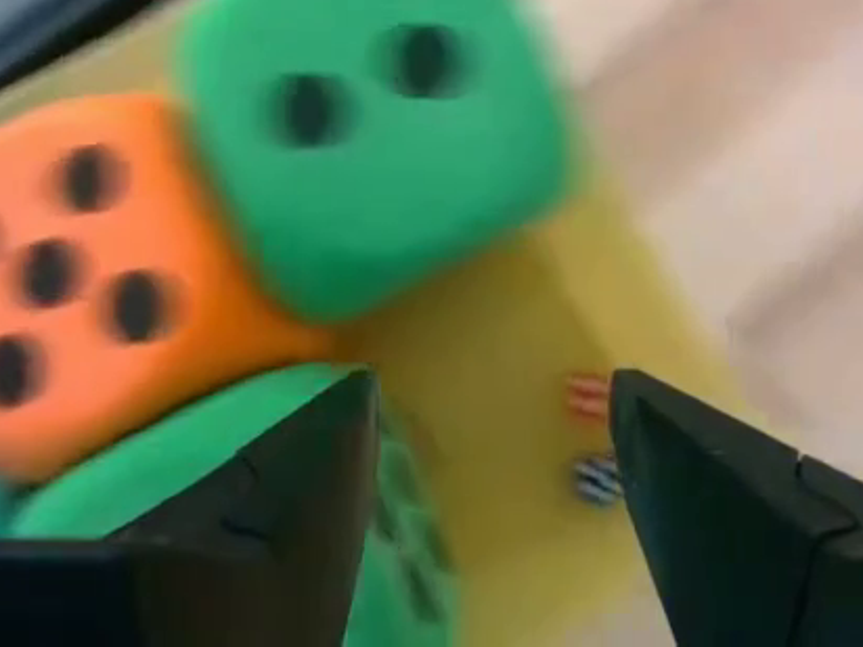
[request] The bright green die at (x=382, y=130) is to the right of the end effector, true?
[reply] No.
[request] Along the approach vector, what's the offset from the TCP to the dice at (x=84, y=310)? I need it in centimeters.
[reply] 4.0 cm.
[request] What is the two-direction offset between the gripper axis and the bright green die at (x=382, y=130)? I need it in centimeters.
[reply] 2.2 cm to the left; 3.5 cm up.
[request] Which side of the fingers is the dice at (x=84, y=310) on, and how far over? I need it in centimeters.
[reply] 8.8 cm to the left.
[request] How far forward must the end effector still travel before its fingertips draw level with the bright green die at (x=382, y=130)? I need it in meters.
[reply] 0.050 m.
